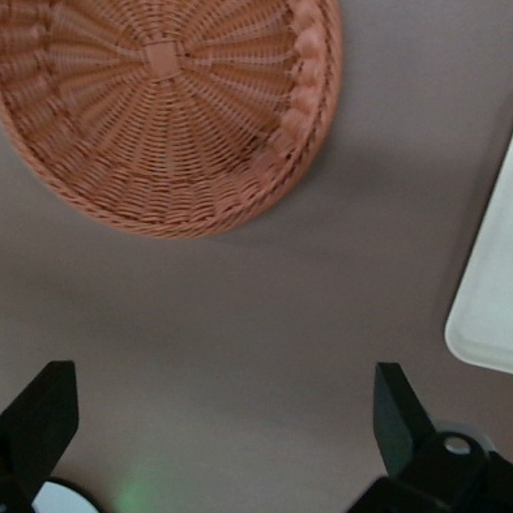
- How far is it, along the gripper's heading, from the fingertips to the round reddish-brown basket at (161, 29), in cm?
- Roughly 29.3 cm
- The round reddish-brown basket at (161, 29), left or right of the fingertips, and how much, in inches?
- Left 3.0 in
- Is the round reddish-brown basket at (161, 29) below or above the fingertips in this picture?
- Above
